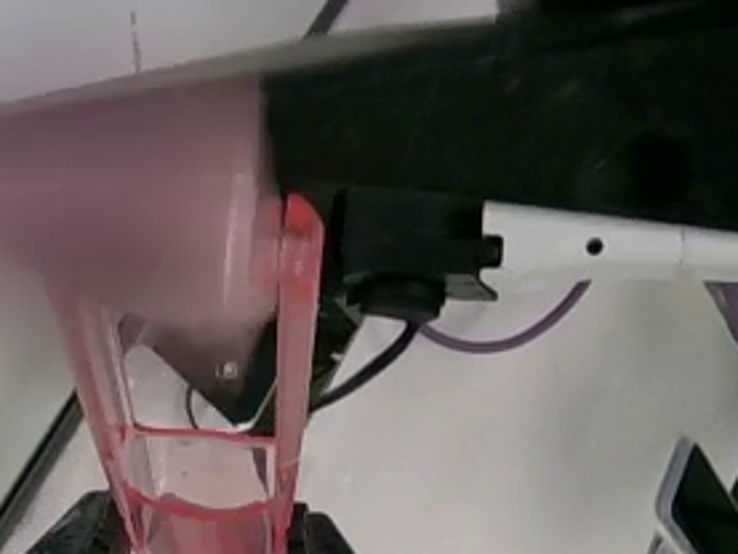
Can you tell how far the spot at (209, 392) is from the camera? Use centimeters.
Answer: 52.5
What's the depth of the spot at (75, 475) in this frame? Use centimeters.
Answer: 47.6
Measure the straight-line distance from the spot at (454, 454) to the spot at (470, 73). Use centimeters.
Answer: 60.8
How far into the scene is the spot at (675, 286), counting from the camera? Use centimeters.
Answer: 91.7
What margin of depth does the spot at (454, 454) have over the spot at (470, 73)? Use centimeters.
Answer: 59.1
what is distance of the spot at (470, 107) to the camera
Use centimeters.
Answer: 9.9
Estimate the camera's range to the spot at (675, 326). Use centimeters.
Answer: 91.4
